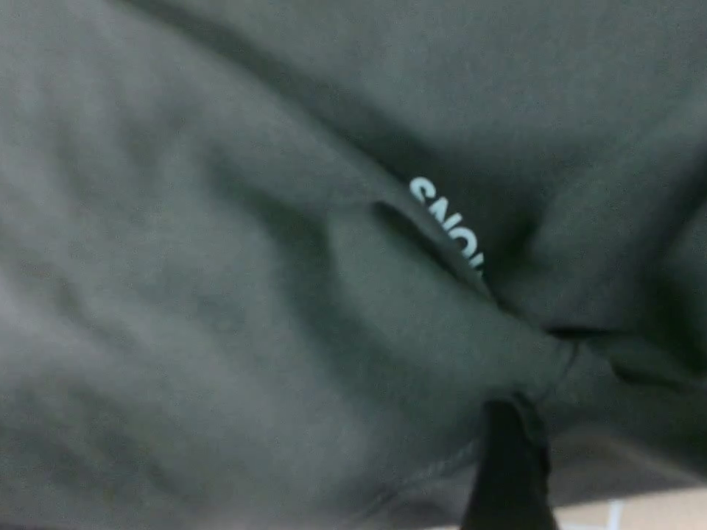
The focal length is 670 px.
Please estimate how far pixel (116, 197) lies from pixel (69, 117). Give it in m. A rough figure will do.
0.02m
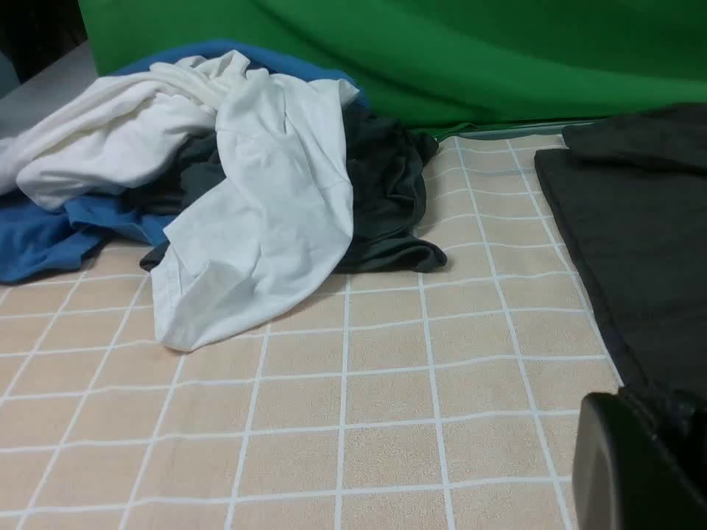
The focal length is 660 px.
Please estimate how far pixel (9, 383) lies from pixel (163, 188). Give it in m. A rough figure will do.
0.19m
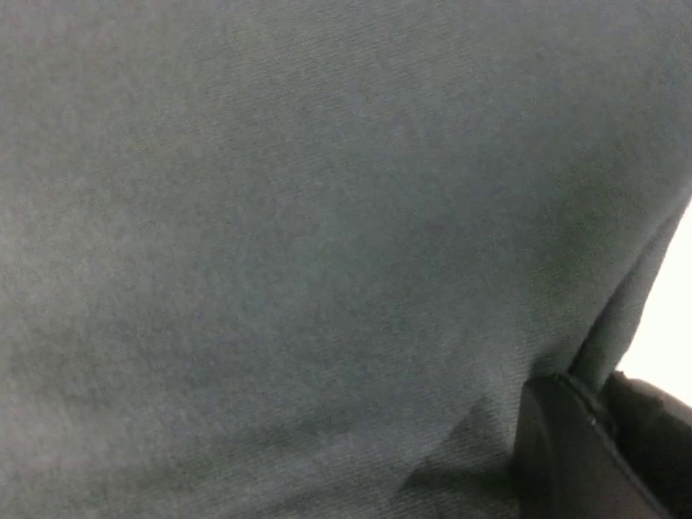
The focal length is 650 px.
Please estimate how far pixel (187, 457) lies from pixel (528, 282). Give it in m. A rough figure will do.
0.08m
